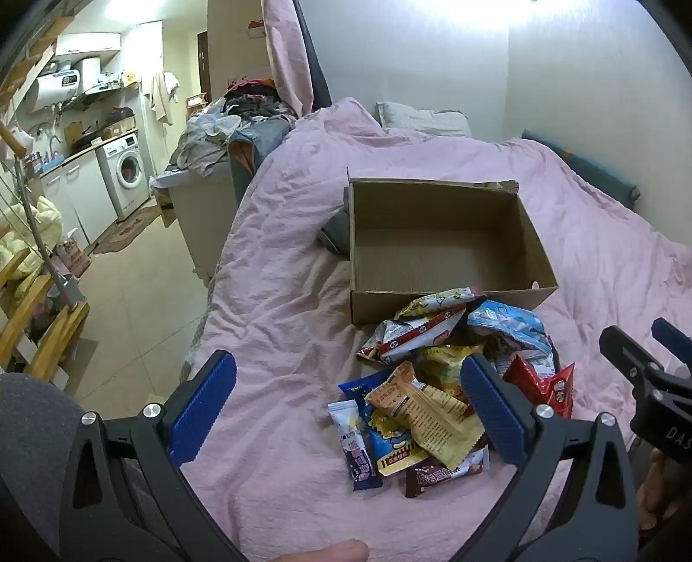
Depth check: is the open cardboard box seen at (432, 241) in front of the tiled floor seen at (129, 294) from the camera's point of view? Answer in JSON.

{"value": true}

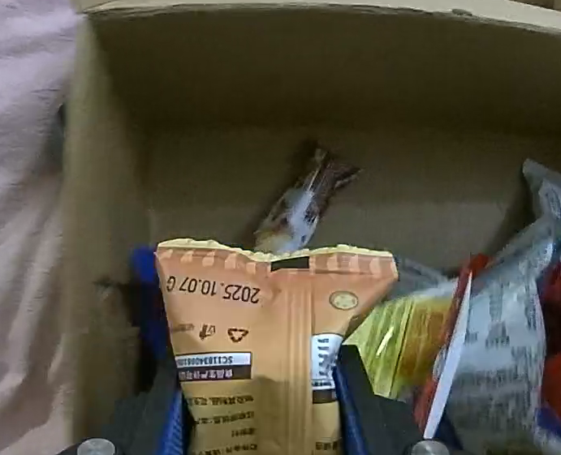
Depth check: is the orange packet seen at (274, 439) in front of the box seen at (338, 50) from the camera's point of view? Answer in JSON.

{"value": true}

